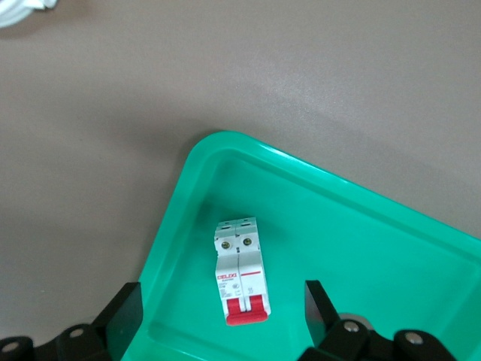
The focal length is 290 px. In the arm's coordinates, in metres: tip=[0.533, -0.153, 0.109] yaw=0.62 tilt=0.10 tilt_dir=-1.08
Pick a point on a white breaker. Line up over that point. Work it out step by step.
White breaker: pixel (239, 270)
Spot straight below the gripper: (229, 233)
Offset right in the image ≈ 0.008 m
Offset up in the image ≈ -0.019 m
Image right, in the arm's axes = (cos(yaw), sin(yaw)) = (cos(0.62), sin(0.62)) = (0.814, 0.581)
Image up, in the arm's axes = (-sin(yaw), cos(yaw)) = (-0.581, 0.814)
Move = offset right × image right + offset up × image up = 0.008 × (0.814, 0.581) + (-0.019) × (-0.581, 0.814) = (0.018, -0.011) m
Target = tip + move = (0.533, -0.153) + (0.018, -0.011) = (0.551, -0.164) m
Distance to move = √(0.018² + (-0.011)²) = 0.021 m
Already lined up (within 0.02 m)? 0.021 ≥ 0.02, so no
